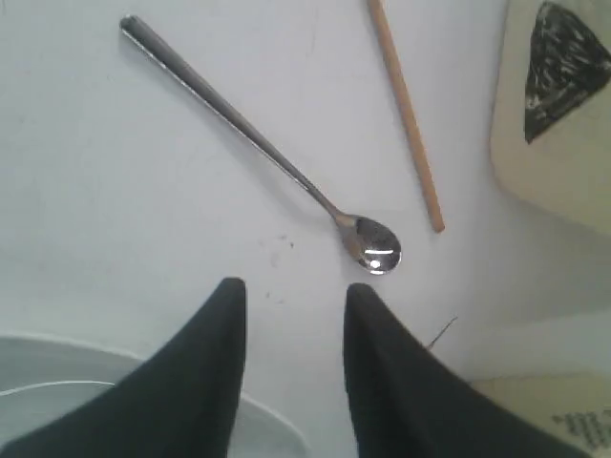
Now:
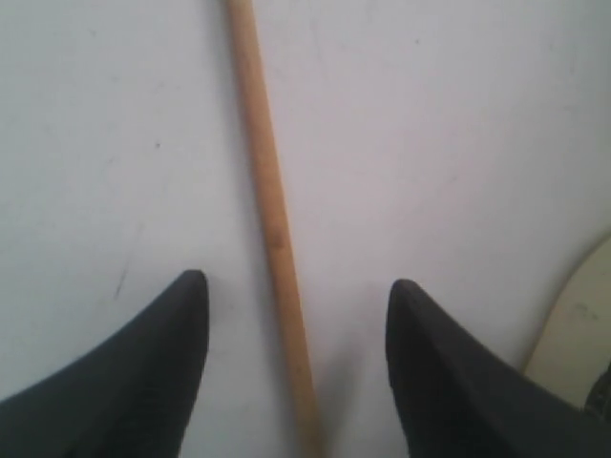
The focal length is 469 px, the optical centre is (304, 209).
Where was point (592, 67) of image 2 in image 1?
out of view
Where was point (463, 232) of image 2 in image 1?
[456, 15]
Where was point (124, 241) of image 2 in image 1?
[315, 37]
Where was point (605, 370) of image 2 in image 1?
[532, 59]
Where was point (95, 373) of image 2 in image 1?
on the gripper
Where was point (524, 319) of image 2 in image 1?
[492, 59]
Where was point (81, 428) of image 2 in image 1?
on the gripper
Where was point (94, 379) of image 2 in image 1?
on the gripper
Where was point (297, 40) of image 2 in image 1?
out of view
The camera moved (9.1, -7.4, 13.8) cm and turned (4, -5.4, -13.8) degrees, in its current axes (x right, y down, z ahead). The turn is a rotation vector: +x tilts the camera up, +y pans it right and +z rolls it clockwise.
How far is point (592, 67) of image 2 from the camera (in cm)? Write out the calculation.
Same point in image 1: out of view, so can't triangulate
Depth by eye ≈ 13.6 cm
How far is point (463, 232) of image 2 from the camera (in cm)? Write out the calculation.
Same point in image 1: (456, 15)
Lens distortion: small
Without the rotation = (456, 15) rotated by (-4, 5.4, 13.8) degrees = (541, 93)
Disparity in y = 93 − 232 = -139 px
Pixels from centre = 93 − 209 = -116 px
Depth = (focal length × move down − pixels from centre × move ahead) / disparity = (469 × (-7.4) − (-116) × 13.8) / (-139) = (-3470.6 − (-1600.8)) / (-139) = -1869.8 / (-139) = 13.5 cm
